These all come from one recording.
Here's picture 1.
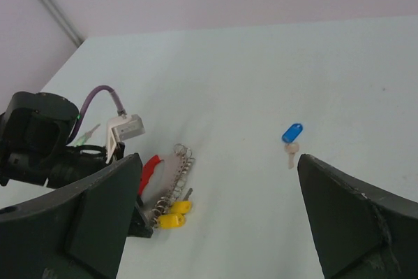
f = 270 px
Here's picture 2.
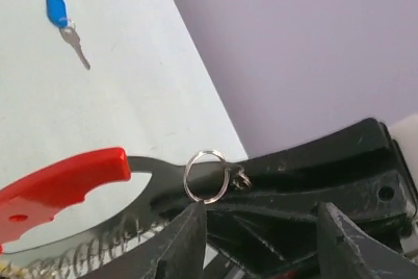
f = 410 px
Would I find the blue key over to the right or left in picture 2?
left
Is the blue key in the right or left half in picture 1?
right
